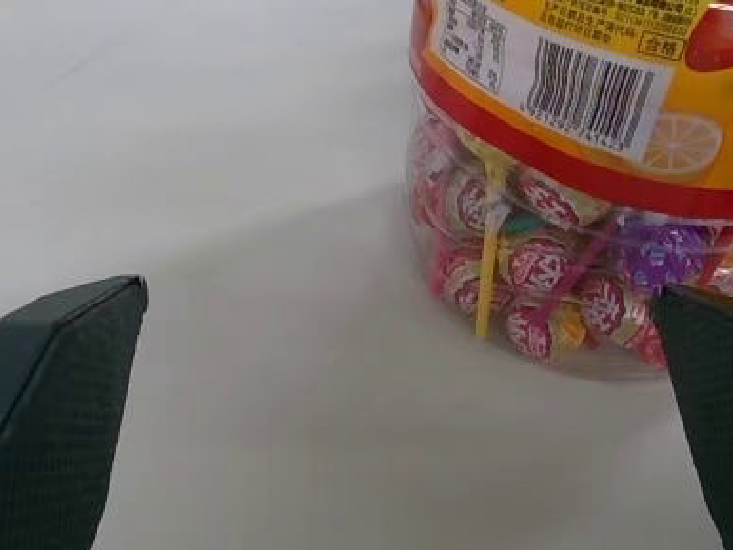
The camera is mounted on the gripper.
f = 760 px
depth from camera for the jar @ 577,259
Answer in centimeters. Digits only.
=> 18.7
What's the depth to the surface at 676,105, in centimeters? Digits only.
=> 14.6
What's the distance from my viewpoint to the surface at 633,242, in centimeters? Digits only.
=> 17.6
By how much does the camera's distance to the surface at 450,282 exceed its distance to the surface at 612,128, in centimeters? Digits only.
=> 6.3
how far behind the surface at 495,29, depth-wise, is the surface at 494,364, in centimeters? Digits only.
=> 7.2
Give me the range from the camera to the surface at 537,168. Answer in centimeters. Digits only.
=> 17.3
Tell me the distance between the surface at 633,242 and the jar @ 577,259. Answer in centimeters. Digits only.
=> 1.5
